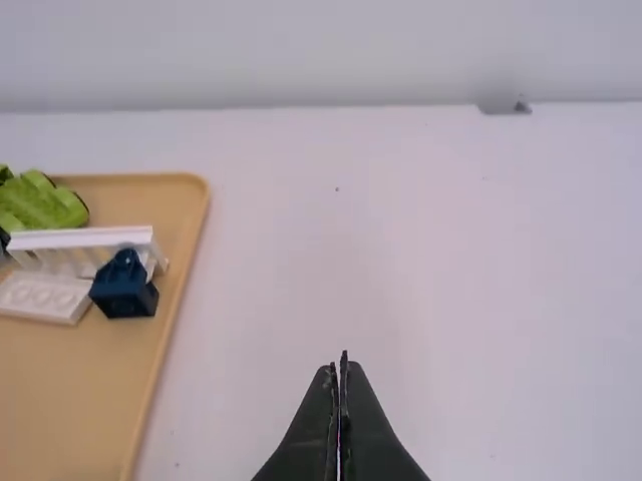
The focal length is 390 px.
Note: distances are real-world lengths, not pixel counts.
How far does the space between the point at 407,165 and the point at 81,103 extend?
432 millimetres

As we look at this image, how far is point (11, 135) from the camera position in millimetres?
449

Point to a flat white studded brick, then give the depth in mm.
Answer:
(41, 297), 268 mm

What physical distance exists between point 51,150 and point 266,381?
14.75 inches

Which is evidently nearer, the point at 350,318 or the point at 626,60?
the point at 350,318

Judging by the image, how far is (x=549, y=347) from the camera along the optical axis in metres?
0.260

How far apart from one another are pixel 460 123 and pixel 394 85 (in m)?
0.104

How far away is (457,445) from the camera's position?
0.712 ft

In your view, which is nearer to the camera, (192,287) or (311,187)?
(192,287)

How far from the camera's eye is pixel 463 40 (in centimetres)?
48.2

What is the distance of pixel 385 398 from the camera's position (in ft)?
0.772

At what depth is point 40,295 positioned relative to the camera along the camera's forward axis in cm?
26.9

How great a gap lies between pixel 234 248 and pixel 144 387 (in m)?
0.126

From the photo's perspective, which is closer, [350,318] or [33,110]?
[350,318]

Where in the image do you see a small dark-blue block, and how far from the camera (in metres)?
[124,287], 0.250 metres

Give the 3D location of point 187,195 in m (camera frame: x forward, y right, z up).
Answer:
(0.364, -0.133, 0.045)

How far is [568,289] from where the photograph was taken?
0.295 metres

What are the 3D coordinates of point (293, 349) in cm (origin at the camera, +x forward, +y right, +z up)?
(25.8, -2.4, -6.9)

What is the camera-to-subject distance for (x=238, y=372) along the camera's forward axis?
0.246 metres
